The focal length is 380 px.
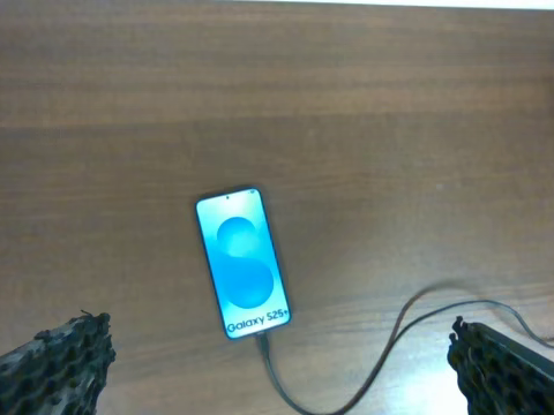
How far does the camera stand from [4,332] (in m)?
0.38

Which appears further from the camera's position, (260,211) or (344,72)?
(344,72)

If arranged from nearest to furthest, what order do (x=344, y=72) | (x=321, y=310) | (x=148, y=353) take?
(x=148, y=353), (x=321, y=310), (x=344, y=72)

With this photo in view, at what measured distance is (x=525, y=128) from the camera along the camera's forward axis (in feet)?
1.69

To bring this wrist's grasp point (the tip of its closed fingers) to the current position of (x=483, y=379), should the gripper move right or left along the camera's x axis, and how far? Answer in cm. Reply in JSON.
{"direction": "right", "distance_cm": 4.6}

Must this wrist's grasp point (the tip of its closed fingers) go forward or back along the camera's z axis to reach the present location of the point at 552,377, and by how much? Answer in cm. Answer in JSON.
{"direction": "back", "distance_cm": 3.1}

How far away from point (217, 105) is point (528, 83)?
0.44 meters

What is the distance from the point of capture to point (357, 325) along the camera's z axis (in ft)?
1.45

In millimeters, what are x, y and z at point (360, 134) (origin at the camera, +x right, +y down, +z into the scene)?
(106, -92, 469)

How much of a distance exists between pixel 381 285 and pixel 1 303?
41.0cm

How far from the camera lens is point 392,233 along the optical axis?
1.517 feet

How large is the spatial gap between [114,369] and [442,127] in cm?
48.7

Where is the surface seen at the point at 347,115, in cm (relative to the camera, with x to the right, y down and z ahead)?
(8.9, -11.5, 46.9)

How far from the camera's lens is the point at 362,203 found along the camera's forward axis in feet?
1.51

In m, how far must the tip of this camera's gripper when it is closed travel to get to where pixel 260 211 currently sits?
0.34

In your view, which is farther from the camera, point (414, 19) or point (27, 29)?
point (414, 19)

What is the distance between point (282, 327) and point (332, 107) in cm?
27.3

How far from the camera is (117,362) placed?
15.56 inches

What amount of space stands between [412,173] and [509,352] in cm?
42.5

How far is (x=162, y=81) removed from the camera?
1.422ft

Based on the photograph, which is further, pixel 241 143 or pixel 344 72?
pixel 344 72

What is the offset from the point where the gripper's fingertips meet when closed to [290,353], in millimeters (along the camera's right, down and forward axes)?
(13, 133, 331)

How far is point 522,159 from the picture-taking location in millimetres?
507

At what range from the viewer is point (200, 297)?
16.37 inches

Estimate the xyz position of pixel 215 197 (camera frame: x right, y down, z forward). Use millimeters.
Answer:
(-68, -11, 421)

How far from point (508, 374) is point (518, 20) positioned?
2.065 feet

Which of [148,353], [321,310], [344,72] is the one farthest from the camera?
[344,72]
